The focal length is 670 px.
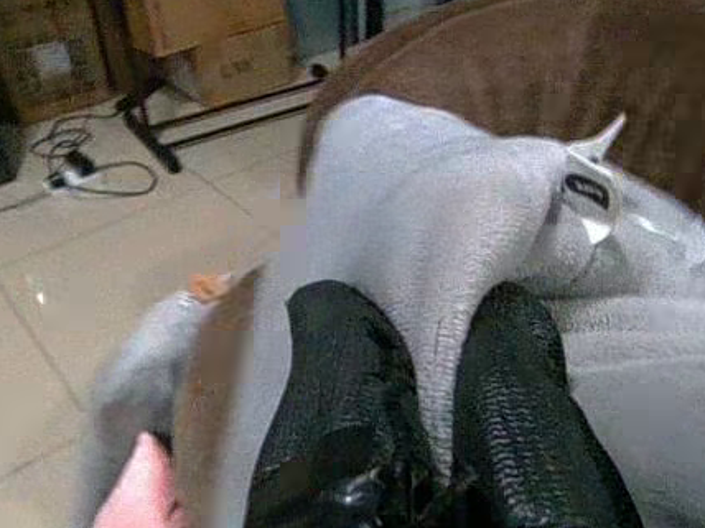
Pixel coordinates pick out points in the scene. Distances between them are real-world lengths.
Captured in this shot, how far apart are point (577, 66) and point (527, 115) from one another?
72 mm

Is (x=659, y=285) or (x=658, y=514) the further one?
(x=659, y=285)

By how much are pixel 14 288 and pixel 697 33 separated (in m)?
1.31

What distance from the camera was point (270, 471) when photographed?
6.4 cm

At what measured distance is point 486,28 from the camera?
742 mm

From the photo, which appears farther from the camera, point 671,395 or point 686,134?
point 686,134

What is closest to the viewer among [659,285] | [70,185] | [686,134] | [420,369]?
[420,369]

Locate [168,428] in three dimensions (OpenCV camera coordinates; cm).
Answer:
(-20.8, 18.7, 76.5)

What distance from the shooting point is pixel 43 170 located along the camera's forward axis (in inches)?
69.38

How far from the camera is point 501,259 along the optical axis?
0.261 ft

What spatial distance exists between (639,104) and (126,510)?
66.8cm

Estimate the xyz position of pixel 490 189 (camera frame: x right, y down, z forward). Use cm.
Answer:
(1.7, -0.9, 8.3)

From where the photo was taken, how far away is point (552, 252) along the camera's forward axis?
10.3 centimetres

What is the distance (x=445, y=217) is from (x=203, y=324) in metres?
0.74

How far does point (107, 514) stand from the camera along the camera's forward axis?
701 mm

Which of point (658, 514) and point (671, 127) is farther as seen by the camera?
point (671, 127)

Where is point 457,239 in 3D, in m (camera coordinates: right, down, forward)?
(0.012, -0.003, 0.079)

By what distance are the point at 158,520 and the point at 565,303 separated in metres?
0.65

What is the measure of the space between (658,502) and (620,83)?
696mm

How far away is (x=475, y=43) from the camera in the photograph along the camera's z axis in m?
0.74

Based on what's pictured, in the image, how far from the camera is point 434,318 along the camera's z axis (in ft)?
0.24

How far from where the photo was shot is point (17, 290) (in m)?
1.39

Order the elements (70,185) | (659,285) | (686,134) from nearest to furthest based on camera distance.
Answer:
(659,285)
(686,134)
(70,185)
